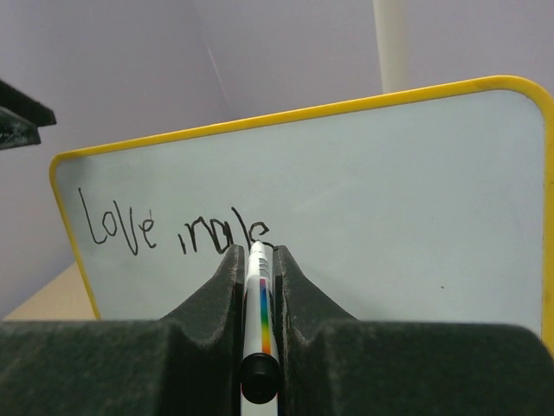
[request] Compare the spot at pixel (505, 84) with the spot at pixel (538, 70): which one is closer to the camera?
[reply] The spot at pixel (505, 84)
[request] Depth to the spot at pixel (370, 21), please. In m, please. Round it.
[reply] ~0.59 m
[request] which one is more distant the spot at pixel (492, 37) or the spot at pixel (172, 191)
[reply] The spot at pixel (492, 37)
[request] How far is the spot at pixel (8, 43) from me, looking through this camera in m? Round it.
[reply] ~0.57 m
